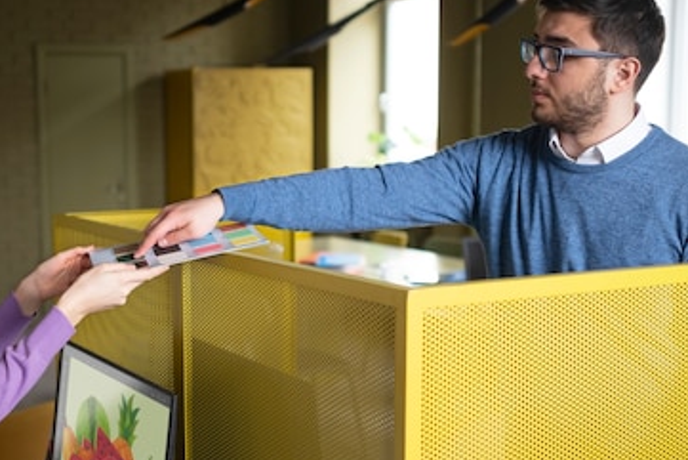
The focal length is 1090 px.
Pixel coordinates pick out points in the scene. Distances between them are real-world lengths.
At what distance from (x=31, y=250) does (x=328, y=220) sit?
6433 millimetres

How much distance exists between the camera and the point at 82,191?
26.3 feet

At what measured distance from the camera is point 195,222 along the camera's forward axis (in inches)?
66.5

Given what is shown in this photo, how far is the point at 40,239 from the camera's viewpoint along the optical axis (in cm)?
786

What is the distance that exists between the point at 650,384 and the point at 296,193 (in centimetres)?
63

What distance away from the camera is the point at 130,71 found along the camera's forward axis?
8.11m

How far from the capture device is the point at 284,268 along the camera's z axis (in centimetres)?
151

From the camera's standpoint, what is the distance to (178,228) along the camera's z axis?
1.68 metres

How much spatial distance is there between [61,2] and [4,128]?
1.01 metres

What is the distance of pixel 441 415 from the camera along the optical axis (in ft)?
4.27

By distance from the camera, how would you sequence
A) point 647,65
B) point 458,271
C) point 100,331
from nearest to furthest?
point 647,65
point 100,331
point 458,271

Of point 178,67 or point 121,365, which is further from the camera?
point 178,67

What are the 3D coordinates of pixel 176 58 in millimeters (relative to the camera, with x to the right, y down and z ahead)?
(-1289, -1319, 8305)

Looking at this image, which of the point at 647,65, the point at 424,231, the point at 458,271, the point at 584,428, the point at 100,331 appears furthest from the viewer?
the point at 424,231

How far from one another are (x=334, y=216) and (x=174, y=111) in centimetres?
646

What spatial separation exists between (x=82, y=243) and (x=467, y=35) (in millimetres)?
2437

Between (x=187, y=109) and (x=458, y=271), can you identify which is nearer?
(x=458, y=271)

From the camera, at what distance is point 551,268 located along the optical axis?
6.18 ft

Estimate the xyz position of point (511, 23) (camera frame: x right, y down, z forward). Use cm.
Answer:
(100, -123, 663)

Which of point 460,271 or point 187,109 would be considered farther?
point 187,109

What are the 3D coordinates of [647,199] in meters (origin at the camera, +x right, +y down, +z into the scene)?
(0.48, -0.05, 1.76)

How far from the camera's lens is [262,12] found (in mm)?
8619

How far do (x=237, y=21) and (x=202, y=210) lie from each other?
23.1ft
